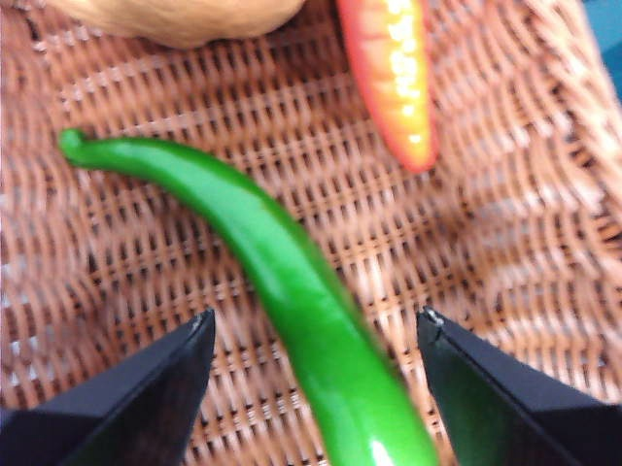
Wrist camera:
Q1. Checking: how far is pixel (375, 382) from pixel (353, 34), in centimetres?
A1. 11.7 centimetres.

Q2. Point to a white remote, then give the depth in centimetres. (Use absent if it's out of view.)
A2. absent

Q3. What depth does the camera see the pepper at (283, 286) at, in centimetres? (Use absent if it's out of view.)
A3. 13.5 centimetres.

